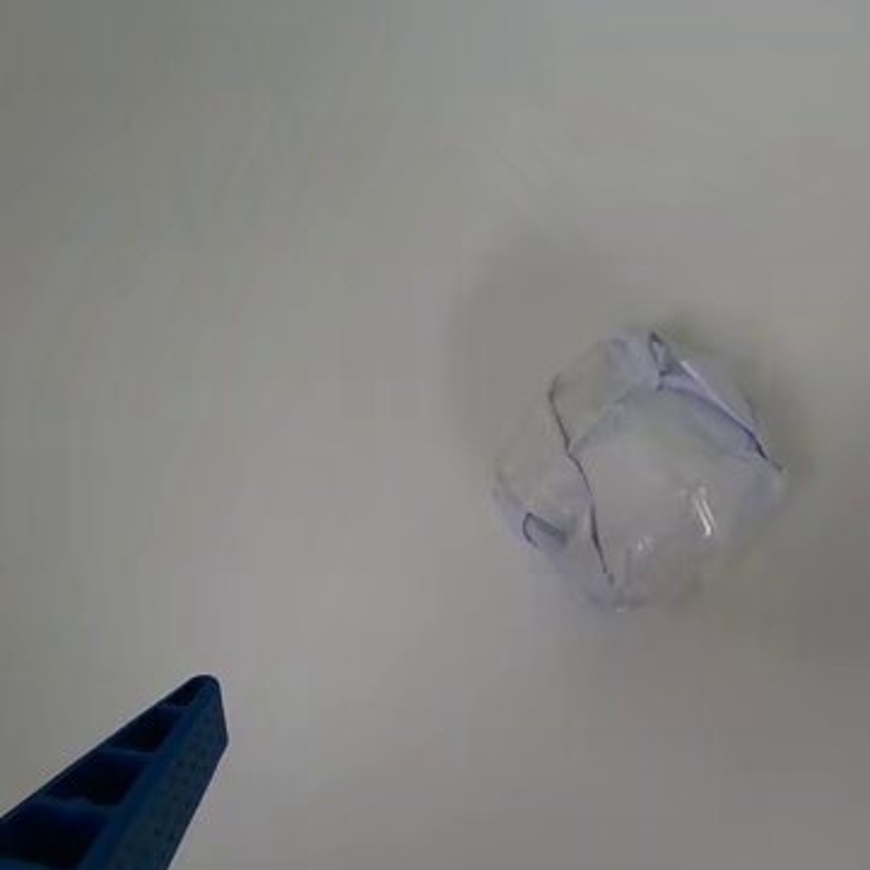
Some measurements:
The breadth of the trash is about 7.2 centimeters.
